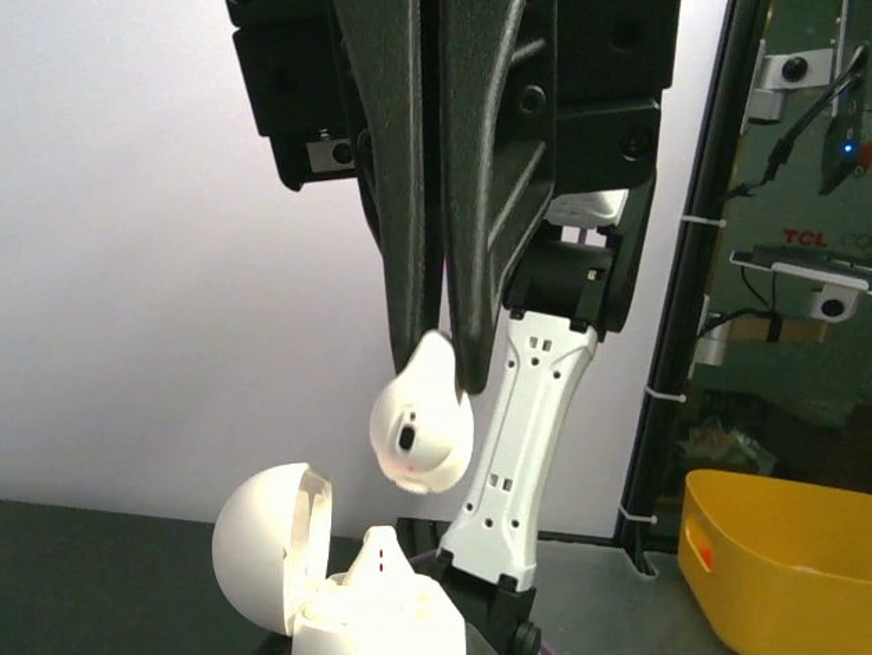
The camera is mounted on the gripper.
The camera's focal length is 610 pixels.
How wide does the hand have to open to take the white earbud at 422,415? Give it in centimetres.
1.6 centimetres
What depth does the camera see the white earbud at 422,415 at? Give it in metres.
0.082 metres
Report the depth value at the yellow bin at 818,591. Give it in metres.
0.528 metres
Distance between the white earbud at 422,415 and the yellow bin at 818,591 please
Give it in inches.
24.8 inches
